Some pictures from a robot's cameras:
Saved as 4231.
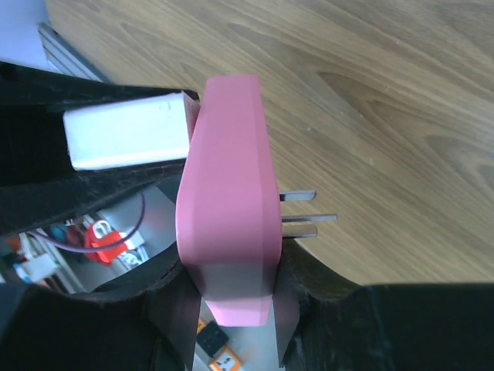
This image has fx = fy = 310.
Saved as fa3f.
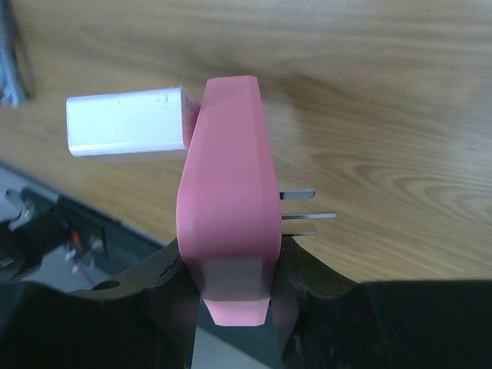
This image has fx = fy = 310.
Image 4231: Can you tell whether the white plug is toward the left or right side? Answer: Left.
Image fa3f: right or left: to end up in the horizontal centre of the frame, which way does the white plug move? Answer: Right.
